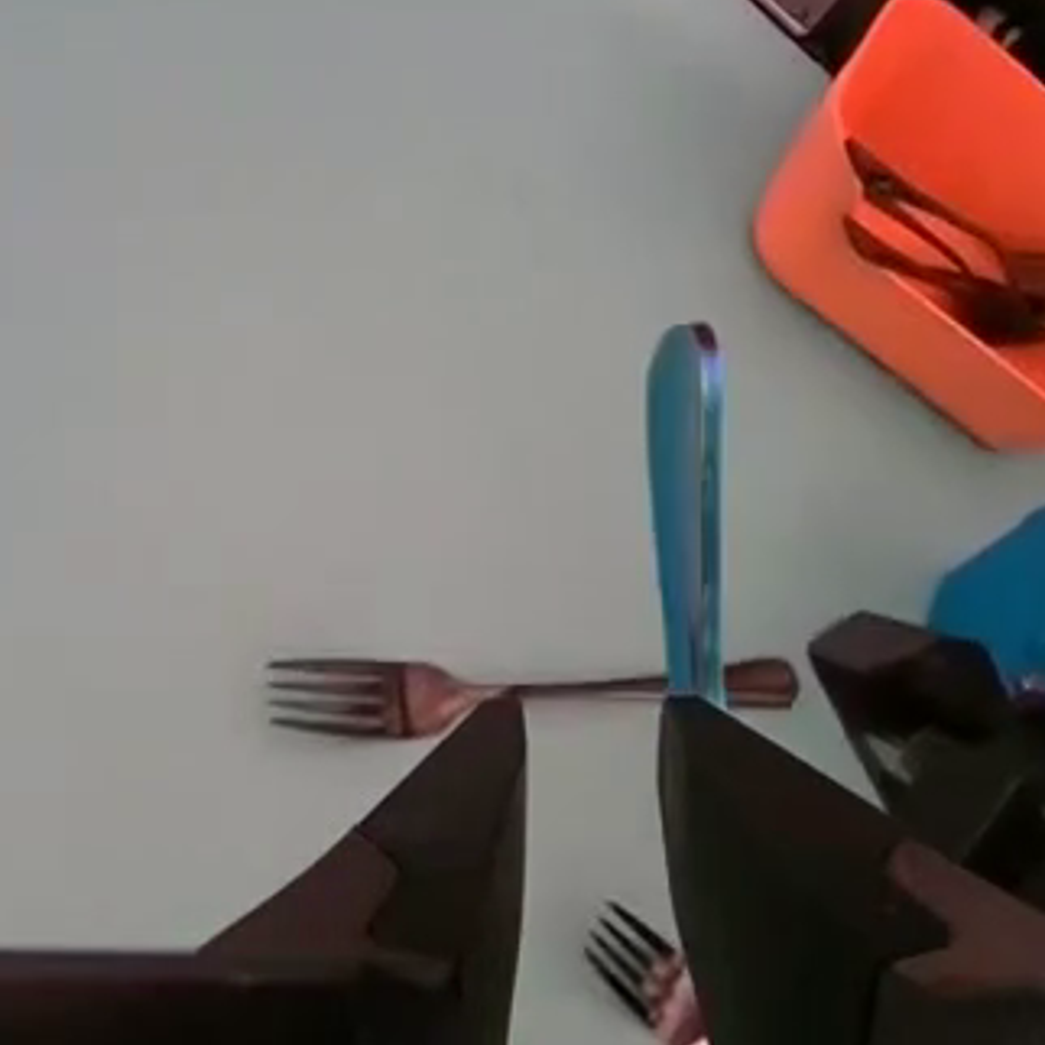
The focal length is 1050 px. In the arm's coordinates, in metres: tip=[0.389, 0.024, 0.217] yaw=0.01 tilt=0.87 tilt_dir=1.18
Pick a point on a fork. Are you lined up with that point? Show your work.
Fork: at (339, 696)
Spot straight below the gripper: (194, 926)
Error right in the picture ~ 0.037 m
Error up in the picture ~ 0.071 m
Picture right, in the arm's axes = (cos(yaw), sin(yaw)) = (cos(0.01), sin(0.01)) = (1.000, 0.010)
Picture up, in the arm's axes = (-sin(yaw), cos(yaw)) = (-0.010, 1.000)
Move = error right * picture right + error up * picture up = 0.037 * (1.000, 0.010) + 0.071 * (-0.010, 1.000) = (0.036, 0.071) m
New position = tip + move = (0.389, 0.024) + (0.036, 0.071) = (0.425, 0.095) m
Distance to move = sqrt(0.036**2 + 0.071**2) = 0.080 m
Lined up (within 0.02 m)? 0.080 >= 0.02, so no
